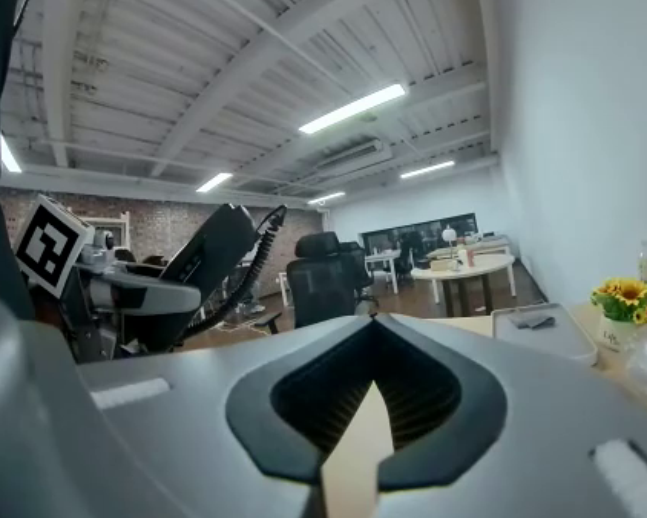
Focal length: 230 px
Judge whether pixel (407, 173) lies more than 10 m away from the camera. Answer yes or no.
No
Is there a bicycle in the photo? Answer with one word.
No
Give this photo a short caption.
Gripper view of an office
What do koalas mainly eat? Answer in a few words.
Eucalyptus leaves
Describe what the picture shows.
A gripper with dark jaws fills the foreground of a large office-like room with a brick wall, a black office chair, white tables, and yellow flowers in a pot on the right.
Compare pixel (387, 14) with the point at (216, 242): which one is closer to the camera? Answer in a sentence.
It's the point at (216, 242).
